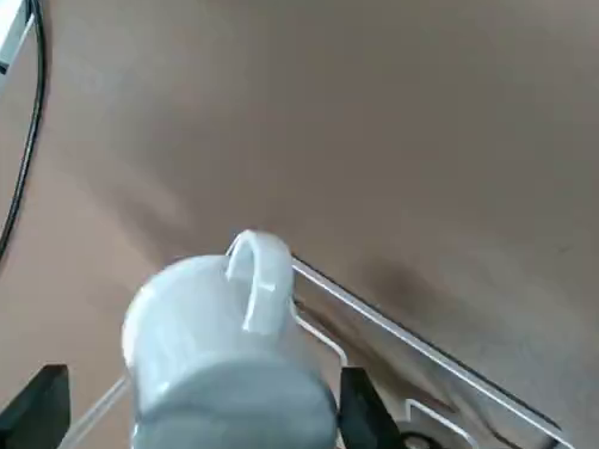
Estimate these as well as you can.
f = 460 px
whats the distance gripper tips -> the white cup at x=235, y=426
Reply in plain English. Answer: About 28 mm straight-line.
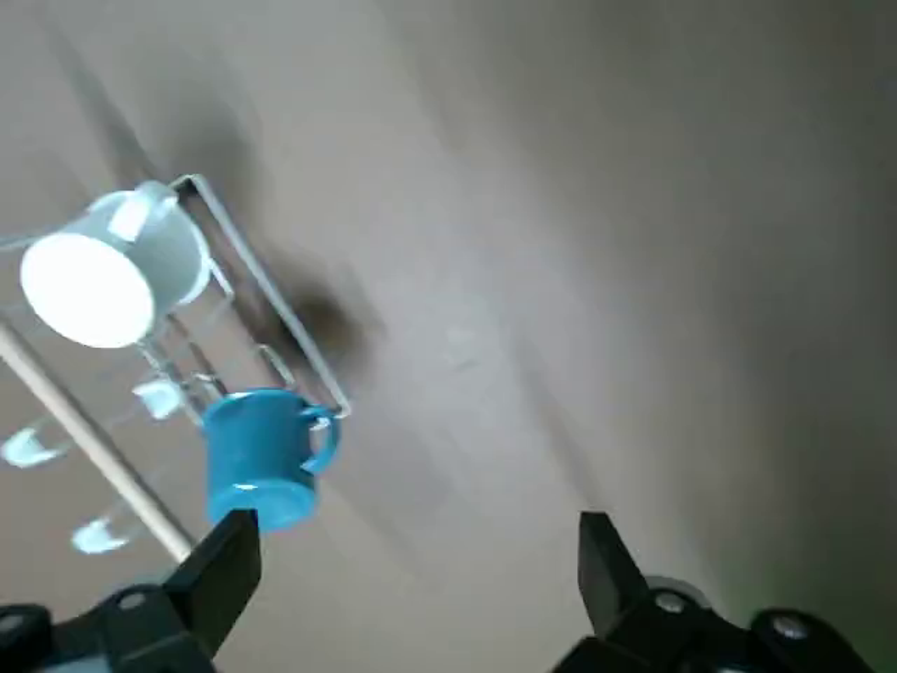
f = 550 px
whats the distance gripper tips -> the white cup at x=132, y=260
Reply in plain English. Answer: About 223 mm straight-line.
